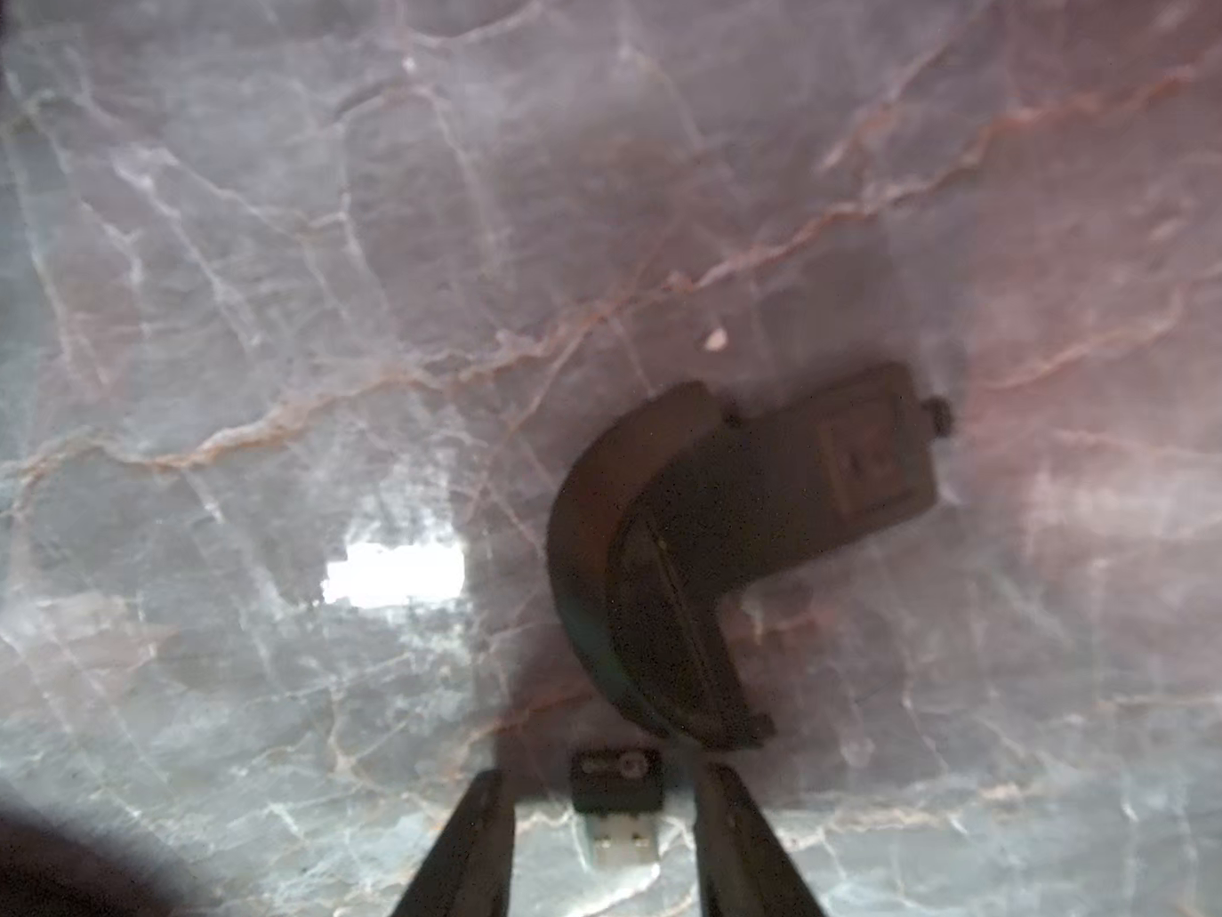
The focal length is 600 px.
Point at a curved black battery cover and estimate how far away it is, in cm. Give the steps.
Position in the image: (699, 502)
Opposite edges: (606, 693), (819, 392)
Apparent size = √((819 - 606)² + (693 - 392)²) = 369 px
Physical size ≈ 4.9 cm
Distance = focal length · physical size / apparent size = 600 · 4.9 / 369 = 8.0 cm
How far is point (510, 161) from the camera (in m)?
0.07
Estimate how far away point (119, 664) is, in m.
0.10
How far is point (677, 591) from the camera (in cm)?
7.9
